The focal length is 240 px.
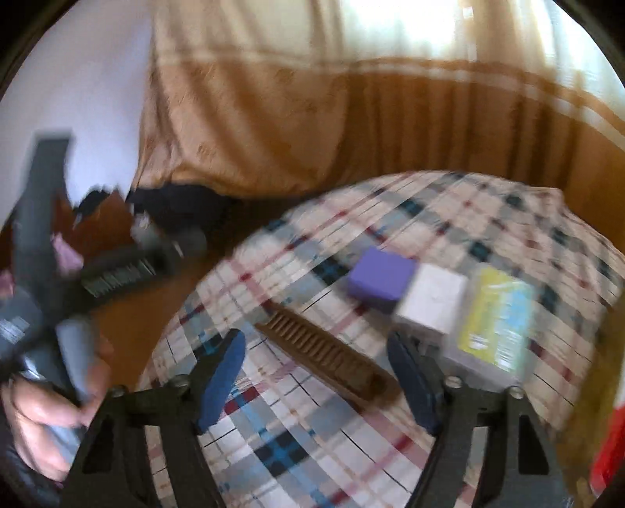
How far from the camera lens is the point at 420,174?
0.834 ft

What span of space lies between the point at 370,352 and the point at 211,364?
3.80 inches

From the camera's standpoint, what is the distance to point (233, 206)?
994 mm

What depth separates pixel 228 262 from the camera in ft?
0.67

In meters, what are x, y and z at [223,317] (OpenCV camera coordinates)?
(-0.068, 0.035, 0.167)

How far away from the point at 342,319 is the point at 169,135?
104.8 centimetres

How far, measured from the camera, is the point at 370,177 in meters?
1.18

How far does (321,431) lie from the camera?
112 mm

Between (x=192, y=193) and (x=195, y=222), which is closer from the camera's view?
(x=192, y=193)

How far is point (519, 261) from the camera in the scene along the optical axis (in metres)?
0.16

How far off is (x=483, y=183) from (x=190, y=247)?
0.32 meters

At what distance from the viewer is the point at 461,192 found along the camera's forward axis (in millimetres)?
223

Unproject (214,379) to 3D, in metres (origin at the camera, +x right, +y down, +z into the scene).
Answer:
(-0.035, 0.039, 0.073)

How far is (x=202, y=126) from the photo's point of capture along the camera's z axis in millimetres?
706

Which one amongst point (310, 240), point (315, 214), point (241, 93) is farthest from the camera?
point (241, 93)

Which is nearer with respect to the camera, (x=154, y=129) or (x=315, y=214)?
(x=315, y=214)

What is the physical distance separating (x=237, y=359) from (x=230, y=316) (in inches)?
3.01

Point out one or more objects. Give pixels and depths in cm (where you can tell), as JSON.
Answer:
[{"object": "purple box", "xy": [380, 279], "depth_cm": 15.4}, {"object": "plaid table cover", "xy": [297, 449], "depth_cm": 10.5}, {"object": "yellow packet", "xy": [496, 324], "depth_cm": 10.7}, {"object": "brown comb", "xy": [327, 357]}, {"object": "white box", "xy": [431, 300], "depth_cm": 13.4}]
